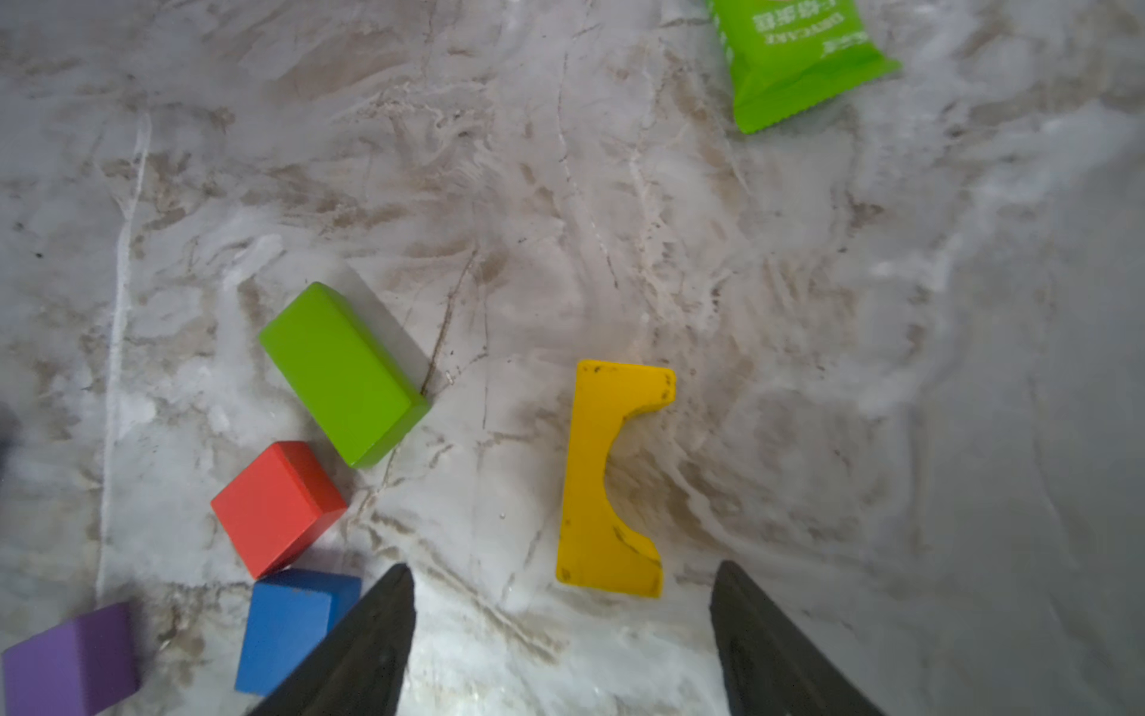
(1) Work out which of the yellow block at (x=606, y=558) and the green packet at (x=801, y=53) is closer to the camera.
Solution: The yellow block.
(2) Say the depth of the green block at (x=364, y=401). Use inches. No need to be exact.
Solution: 5 inches.
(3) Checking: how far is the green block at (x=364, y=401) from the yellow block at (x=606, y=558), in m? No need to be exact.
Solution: 0.09 meters.
